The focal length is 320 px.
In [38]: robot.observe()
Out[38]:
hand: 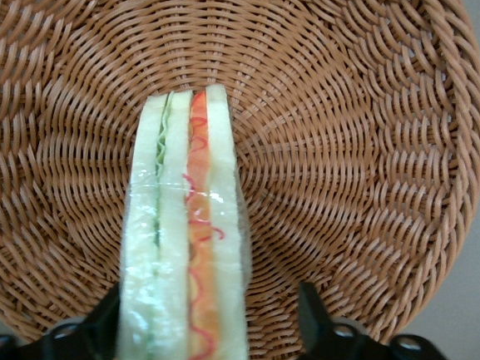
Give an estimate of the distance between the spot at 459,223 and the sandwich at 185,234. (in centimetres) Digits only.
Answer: 14.4
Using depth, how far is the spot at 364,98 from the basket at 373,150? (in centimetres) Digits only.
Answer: 3.3
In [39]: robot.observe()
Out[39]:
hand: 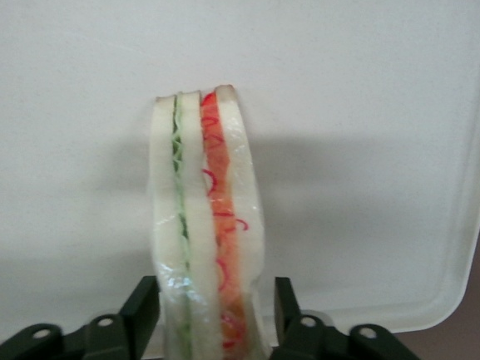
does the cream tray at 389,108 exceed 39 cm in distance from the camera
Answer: no
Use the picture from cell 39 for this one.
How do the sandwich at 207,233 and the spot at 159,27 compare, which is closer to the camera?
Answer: sandwich at 207,233
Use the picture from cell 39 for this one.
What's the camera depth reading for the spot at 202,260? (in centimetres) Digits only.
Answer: 13.1
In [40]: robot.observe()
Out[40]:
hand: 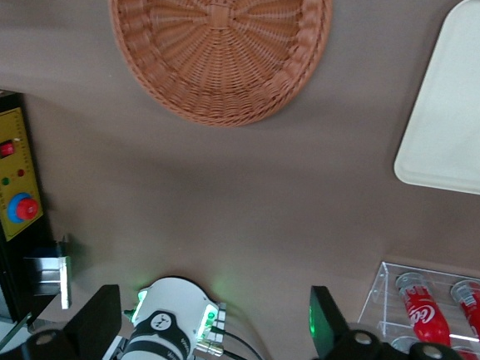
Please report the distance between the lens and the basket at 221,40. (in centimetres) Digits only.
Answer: 47.3
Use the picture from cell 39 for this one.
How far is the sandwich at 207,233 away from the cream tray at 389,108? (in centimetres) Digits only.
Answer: 15.0
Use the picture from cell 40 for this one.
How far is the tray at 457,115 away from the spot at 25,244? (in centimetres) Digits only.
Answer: 79.8
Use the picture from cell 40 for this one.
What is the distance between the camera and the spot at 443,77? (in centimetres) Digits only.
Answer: 45.2
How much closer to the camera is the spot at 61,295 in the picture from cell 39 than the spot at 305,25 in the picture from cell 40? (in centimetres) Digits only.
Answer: 21.9
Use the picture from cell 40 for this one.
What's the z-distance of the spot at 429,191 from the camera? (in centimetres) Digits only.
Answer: 52.8
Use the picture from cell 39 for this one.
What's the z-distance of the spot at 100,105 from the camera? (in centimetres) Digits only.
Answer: 18.5
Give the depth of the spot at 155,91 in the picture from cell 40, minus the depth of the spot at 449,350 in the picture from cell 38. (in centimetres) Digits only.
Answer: 23.2
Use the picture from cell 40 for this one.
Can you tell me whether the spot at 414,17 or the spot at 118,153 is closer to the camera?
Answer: spot at 414,17
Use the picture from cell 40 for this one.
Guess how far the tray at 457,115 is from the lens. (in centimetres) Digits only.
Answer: 47.1
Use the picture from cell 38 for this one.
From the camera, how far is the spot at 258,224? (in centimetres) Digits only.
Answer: 21.6
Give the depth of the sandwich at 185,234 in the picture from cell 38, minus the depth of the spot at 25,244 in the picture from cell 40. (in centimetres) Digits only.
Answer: -50.7
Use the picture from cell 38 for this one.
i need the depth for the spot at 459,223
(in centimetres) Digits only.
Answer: 16.9
